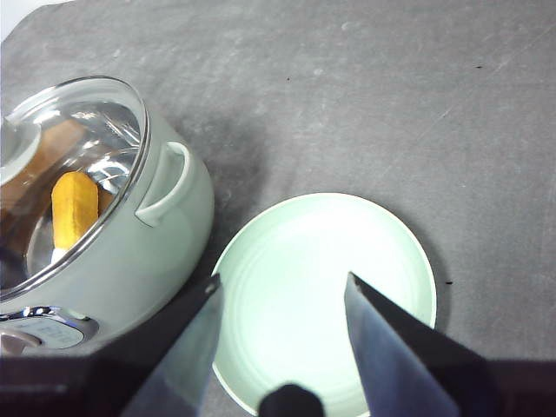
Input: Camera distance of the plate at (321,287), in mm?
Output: 351 mm
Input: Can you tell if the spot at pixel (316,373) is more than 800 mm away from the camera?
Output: no
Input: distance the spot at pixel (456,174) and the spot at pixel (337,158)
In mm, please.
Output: 119 mm
